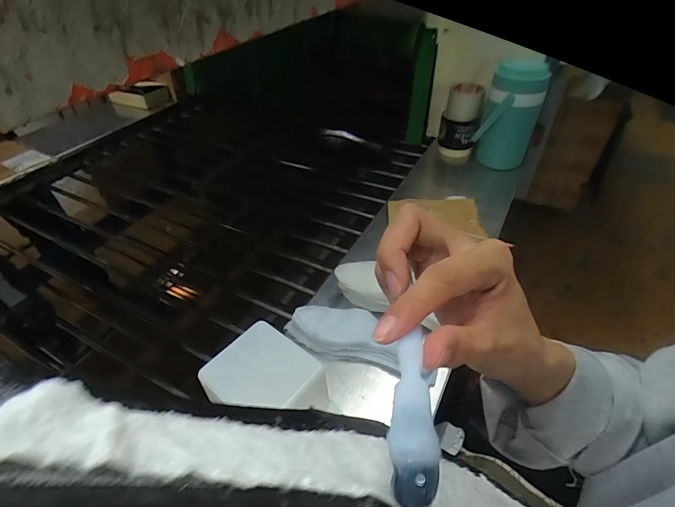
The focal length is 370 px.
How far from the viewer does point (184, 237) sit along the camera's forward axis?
1140 millimetres

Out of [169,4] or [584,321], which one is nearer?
[169,4]

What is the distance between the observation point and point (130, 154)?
3.891 feet

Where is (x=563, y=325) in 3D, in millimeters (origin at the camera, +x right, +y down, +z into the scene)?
(947, 300, 1549)

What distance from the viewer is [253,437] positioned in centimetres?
11.4

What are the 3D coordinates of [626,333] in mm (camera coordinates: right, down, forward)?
(1204, 332, 1543)

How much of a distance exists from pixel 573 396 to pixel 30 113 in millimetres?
419

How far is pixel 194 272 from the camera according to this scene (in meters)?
1.12

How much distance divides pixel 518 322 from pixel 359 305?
15.02 inches

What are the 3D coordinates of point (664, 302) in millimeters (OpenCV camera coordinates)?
(1421, 211, 1608)

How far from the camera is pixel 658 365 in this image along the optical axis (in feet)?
1.01

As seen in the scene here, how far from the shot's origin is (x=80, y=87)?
267 mm

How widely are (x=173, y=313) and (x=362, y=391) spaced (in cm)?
75.0

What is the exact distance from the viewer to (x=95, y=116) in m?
1.27

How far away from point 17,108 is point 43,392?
0.24 meters

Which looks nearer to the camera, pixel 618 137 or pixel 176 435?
pixel 176 435

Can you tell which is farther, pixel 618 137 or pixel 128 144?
pixel 618 137

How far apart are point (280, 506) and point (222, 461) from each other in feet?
0.06

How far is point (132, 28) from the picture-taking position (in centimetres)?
28.7

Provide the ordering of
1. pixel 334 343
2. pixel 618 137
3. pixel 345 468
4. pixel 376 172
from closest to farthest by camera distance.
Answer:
pixel 345 468 → pixel 334 343 → pixel 376 172 → pixel 618 137

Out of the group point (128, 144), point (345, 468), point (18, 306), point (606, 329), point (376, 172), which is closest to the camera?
point (345, 468)

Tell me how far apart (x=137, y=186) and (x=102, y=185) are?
0.09 metres

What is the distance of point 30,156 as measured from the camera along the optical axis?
100.9 cm
